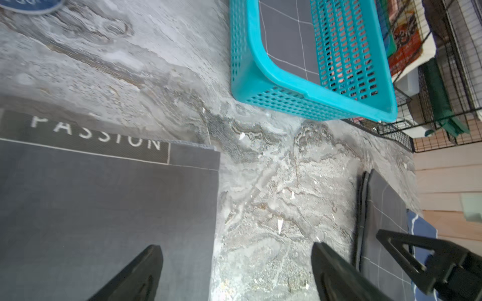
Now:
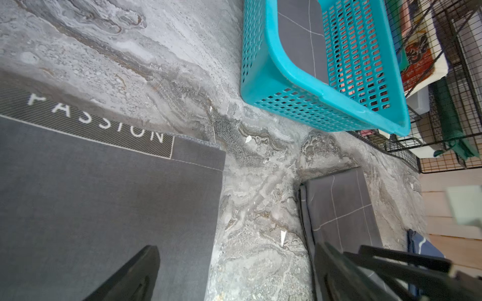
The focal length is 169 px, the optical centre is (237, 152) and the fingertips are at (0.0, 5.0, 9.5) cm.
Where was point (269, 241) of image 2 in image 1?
[267, 230]
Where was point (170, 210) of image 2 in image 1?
[172, 211]
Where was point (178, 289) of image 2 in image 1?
[185, 280]
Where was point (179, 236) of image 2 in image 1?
[182, 233]
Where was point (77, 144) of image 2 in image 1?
[81, 159]
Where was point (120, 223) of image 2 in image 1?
[127, 227]
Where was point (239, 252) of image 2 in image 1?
[240, 242]
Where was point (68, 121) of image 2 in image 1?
[70, 137]
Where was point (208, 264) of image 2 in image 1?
[211, 256]
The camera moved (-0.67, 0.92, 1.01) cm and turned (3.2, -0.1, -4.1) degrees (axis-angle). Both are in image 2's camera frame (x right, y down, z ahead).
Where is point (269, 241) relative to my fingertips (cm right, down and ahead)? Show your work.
In image 1: (267, 230)
Lens distortion: small
Without the rotation = (267, 230) rotated by (-3.2, 0.1, 4.1) degrees = (262, 244)
Shift in x = 262 - 269 = -7 px, too small to triangulate
Depth by eye ≈ 21.2 cm
Right of the camera ≈ 4.0 cm
Down from the camera ≈ 10.5 cm
Offset = (right, down, depth) - fingertips = (4.0, 10.5, 21.2) - (0.0, 5.0, 9.5) = (4.0, 5.5, 11.7) cm
If I closed now, would that point be between the fingertips? no
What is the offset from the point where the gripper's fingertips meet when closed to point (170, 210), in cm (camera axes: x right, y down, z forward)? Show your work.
In image 1: (172, 211)
Lens distortion: small
Without the rotation = (172, 211) rotated by (-3.2, 0.1, 4.1) degrees = (167, 217)
Shift in y = 217 - 210 = 7 px, too small to triangulate
Depth by eye ≈ 14.8 cm
Right of the camera ≈ -5.9 cm
Down from the camera ≈ 4.8 cm
Offset = (right, down, depth) - fingertips = (-5.9, 4.8, 14.8) - (0.0, 5.0, 9.5) = (-5.9, -0.2, 5.3) cm
If I closed now, would that point be between the fingertips? no
